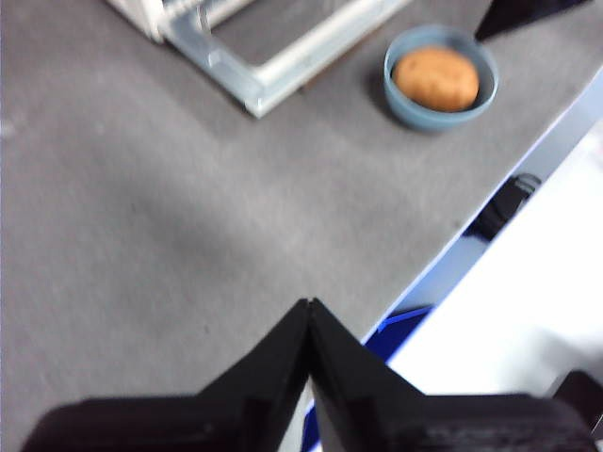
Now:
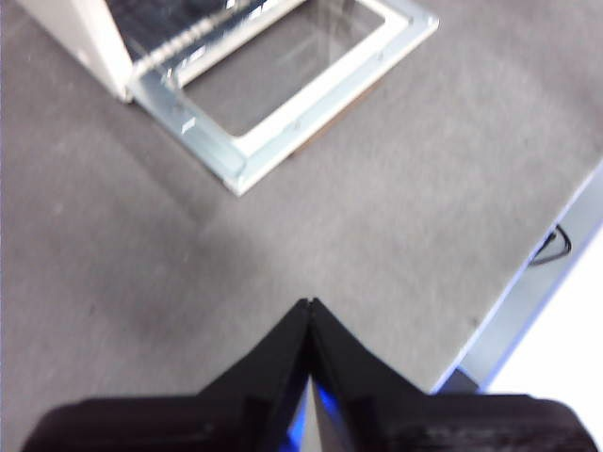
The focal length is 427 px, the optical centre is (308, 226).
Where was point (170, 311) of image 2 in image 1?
[198, 213]
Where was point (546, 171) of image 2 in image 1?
[524, 108]
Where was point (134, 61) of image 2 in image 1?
[165, 3]
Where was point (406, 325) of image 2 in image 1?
[398, 229]
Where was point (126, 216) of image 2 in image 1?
[159, 136]
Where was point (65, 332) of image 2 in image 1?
[110, 227]
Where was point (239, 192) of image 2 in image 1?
[258, 114]
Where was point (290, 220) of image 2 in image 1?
[301, 144]
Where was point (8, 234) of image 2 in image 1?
[57, 148]
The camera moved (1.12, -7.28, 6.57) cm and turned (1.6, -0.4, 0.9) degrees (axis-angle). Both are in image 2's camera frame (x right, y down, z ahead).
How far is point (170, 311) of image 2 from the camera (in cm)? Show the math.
In image 1: (198, 213)
Lens distortion: small
Without the rotation = (198, 213) rotated by (-1.6, 0.4, -0.9) degrees = (201, 227)
Shift in y = 227 − 311 = -84 px
Pixels from centre = 227 − 226 = 1 px
Depth = (focal length × move down − pixels from centre × move ahead) / shift = (427 × (-7.28) − 1 × 6.57) / (-84) = (-3108.56 − 6.57) / (-84) = -3115.13 / (-84) = 37.1 cm
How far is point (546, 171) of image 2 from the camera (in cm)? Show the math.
In image 1: (524, 108)
Lens distortion: small
Without the rotation = (524, 108) rotated by (-1.6, 0.4, -0.9) degrees = (524, 117)
Shift in y = 117 − 171 = -54 px
Pixels from centre = 117 − 226 = -109 px
Depth = (focal length × move down − pixels from centre × move ahead) / shift = (427 × (-7.28) − (-109) × 6.57) / (-54) = (-3108.56 − (-716.13)) / (-54) = -2392.43 / (-54) = 44.3 cm
